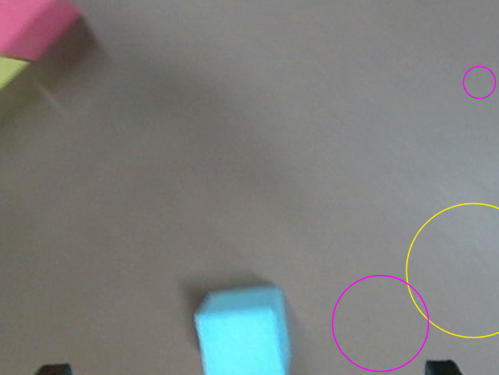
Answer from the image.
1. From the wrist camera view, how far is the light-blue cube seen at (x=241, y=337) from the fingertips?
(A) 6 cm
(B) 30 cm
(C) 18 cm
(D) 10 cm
B
